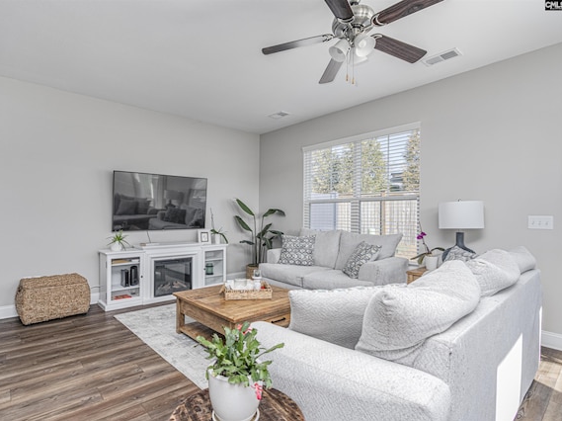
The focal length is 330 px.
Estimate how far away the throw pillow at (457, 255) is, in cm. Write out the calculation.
Endpoints: (445, 254), (476, 254)
Physical size ≈ 29.5 cm
Size in the image = 476 - 445 = 31 px
Distance = focal length × physical size / size in the image = 330 × 29.5 / 31 = 314.0 cm
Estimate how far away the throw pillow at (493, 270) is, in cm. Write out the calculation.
Endpoints: (476, 279), (516, 260)
Physical size ≈ 21.3 cm
Size in the image = √((516 - 476)² + (279 - 260)²) = 44 px
Distance = focal length × physical size / size in the image = 330 × 21.3 / 44 = 159.8 cm
